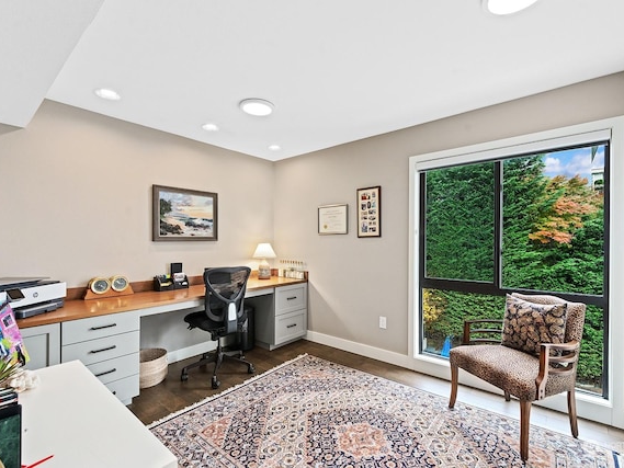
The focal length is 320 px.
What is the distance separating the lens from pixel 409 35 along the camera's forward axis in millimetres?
1717

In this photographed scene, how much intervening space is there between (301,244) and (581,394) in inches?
114

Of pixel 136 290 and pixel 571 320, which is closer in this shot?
pixel 571 320

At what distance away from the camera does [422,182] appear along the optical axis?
10.2 ft

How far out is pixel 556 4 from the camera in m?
1.49

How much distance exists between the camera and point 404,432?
2078mm

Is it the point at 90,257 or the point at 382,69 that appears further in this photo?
the point at 90,257

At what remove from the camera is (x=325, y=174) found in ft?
12.5

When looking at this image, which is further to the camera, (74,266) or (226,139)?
(226,139)

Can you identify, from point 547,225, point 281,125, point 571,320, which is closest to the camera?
point 571,320

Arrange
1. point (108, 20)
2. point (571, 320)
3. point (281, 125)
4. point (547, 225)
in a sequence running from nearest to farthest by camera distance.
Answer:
1. point (108, 20)
2. point (571, 320)
3. point (547, 225)
4. point (281, 125)

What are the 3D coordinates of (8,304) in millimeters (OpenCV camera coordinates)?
(-1483, 343, 1608)

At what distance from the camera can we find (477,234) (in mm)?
2785

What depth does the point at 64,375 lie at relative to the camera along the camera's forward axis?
137cm

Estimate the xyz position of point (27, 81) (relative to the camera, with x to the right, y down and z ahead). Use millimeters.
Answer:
(-1554, -835, 1801)

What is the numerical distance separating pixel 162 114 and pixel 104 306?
1.63 meters

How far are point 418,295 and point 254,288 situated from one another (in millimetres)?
1621

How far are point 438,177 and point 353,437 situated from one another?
2.28 metres

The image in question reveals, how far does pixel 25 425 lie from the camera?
3.25 feet

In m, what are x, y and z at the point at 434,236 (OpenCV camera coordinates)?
(1.17, 0.02, 3.06)

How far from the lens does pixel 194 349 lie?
137 inches

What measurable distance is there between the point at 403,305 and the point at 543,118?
1.92 metres

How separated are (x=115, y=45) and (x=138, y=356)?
2084mm
